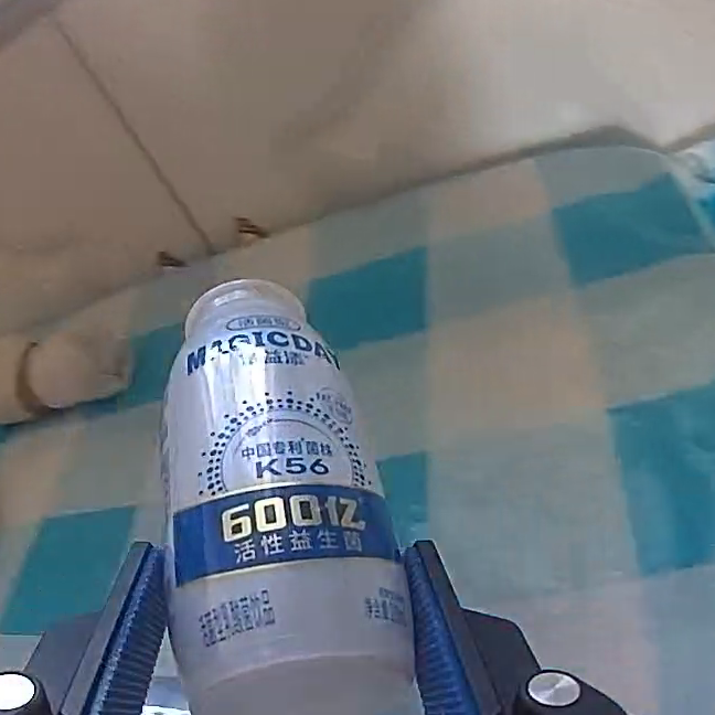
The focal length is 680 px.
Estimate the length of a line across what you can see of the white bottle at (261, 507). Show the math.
Real size ≈ 3.6 cm
Endpoints: (168, 518), (380, 495)
Apparent size = √((380 − 168)² + (518 − 495)²) = 213 px
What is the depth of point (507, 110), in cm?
29.8
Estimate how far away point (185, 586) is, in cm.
10.4
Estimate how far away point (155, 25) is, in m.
0.284
